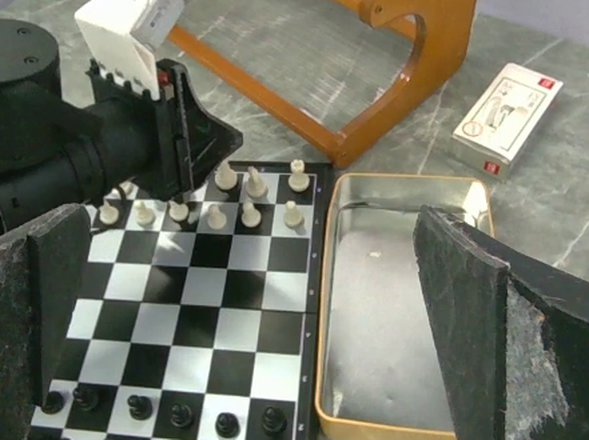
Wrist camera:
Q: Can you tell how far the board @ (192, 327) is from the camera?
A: 17.0 inches
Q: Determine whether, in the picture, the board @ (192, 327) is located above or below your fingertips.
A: below
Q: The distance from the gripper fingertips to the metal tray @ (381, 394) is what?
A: 12.0 inches
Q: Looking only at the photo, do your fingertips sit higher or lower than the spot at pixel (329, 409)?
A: higher
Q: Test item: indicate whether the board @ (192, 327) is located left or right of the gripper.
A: left
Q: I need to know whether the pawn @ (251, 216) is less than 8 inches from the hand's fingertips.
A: no
